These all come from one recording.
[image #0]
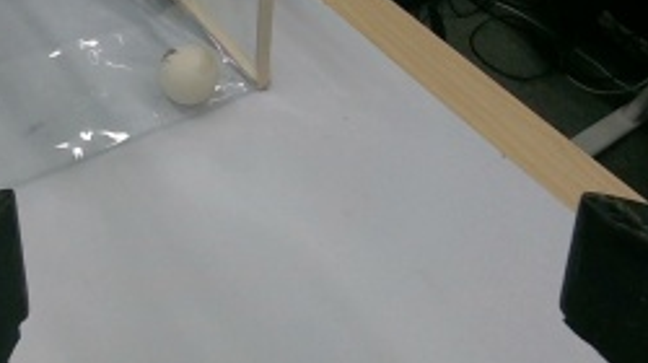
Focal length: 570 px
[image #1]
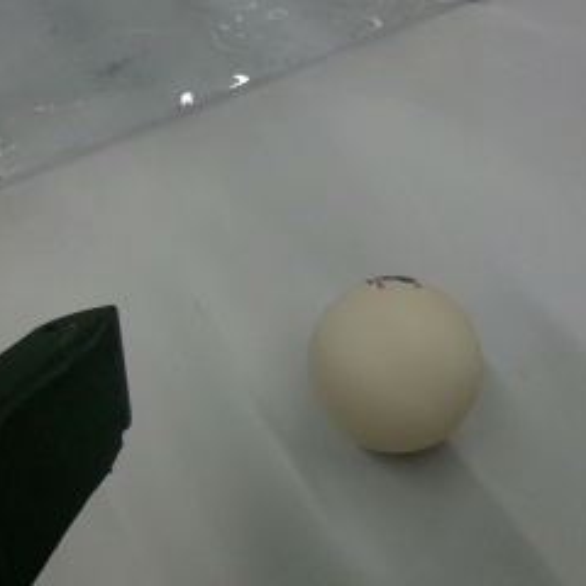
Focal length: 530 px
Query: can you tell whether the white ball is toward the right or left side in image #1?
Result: Right.
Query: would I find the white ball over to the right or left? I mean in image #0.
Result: Left.
